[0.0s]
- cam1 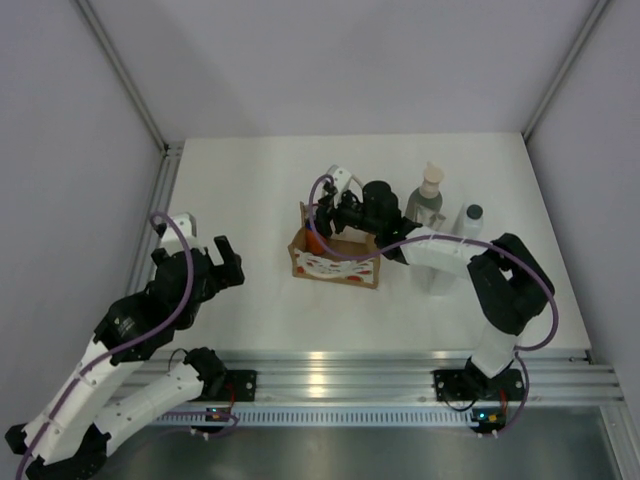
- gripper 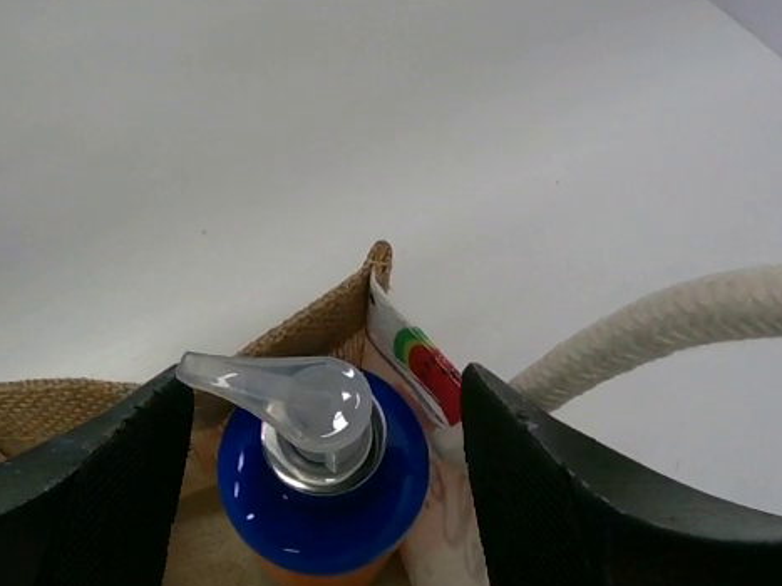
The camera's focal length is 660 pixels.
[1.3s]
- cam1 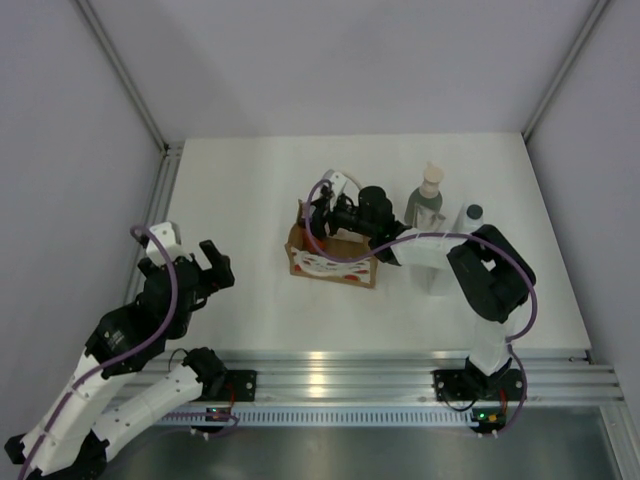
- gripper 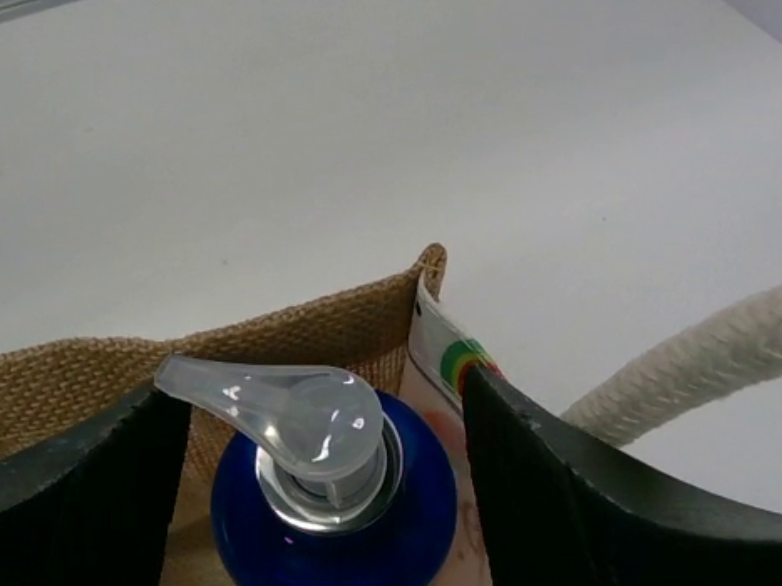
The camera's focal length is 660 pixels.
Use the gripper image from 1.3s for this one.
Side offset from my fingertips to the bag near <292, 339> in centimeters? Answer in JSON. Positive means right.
{"right_cm": -0.8}
